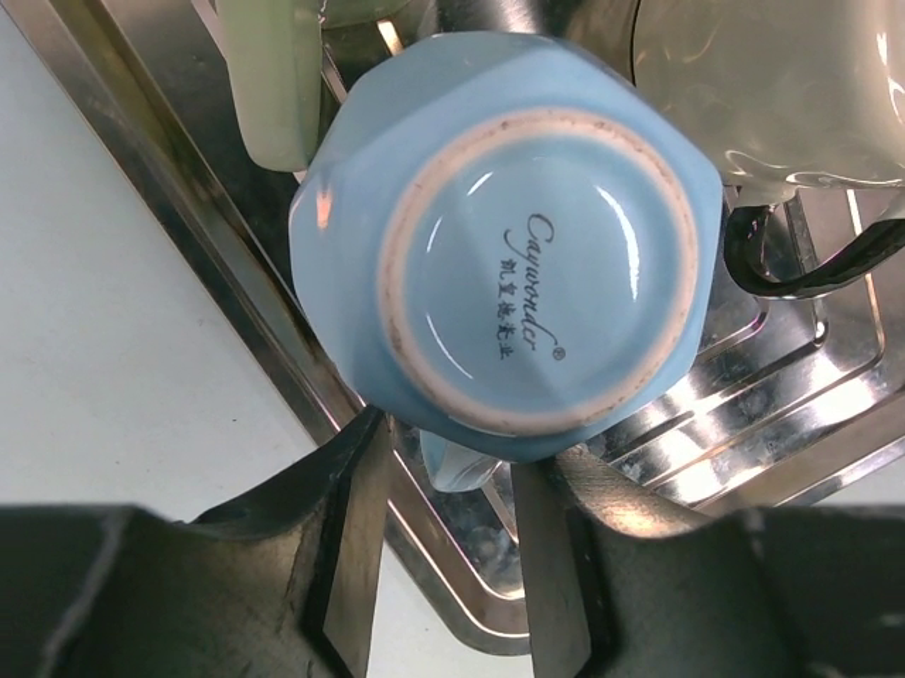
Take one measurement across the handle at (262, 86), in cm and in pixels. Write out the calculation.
Actual size ≈ 1.9 cm
Opposite edges: (231, 86), (320, 86)
Size in pixels = 320 − 231 = 89 px
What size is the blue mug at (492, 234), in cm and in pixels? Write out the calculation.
Actual size ≈ 7.5 cm
Opposite edges: (353, 88), (650, 400)
Size in pixels = √((650 − 353)² + (400 − 88)²) = 431 px
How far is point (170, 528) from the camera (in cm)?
3.9
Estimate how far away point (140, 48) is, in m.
0.155
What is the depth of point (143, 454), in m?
0.194
